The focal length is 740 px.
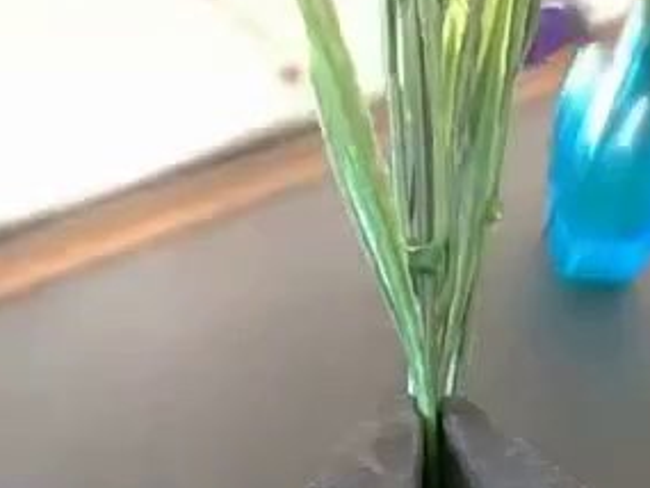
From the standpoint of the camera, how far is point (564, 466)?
305 millimetres

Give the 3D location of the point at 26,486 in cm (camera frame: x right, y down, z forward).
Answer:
(-11.8, 9.7, 29.1)

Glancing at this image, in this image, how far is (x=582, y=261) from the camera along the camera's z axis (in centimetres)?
39.0

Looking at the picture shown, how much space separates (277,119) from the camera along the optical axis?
1.540 ft

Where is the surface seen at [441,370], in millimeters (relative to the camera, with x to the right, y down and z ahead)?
(17, 19, 106)

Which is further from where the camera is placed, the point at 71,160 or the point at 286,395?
the point at 71,160

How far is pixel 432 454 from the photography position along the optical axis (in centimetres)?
8.8

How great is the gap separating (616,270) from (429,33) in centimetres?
32.3

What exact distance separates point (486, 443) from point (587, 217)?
0.314 meters

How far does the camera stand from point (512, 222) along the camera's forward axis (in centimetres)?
43.1

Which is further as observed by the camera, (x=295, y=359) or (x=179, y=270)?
(x=179, y=270)

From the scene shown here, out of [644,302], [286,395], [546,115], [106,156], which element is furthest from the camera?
[546,115]

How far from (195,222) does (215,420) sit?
0.136 metres

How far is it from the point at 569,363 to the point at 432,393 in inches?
10.73

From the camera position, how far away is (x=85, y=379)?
13.14 inches

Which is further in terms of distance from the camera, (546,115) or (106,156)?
(546,115)

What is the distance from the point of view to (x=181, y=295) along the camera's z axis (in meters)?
0.377

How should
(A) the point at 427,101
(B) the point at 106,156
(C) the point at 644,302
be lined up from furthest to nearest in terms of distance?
(B) the point at 106,156 → (C) the point at 644,302 → (A) the point at 427,101

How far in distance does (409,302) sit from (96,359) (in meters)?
0.267

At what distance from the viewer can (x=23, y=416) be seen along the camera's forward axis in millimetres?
317

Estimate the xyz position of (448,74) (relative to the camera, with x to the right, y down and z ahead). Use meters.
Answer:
(0.017, -0.024, 0.105)

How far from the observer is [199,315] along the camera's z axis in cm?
36.6

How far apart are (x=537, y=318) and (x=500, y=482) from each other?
313 millimetres
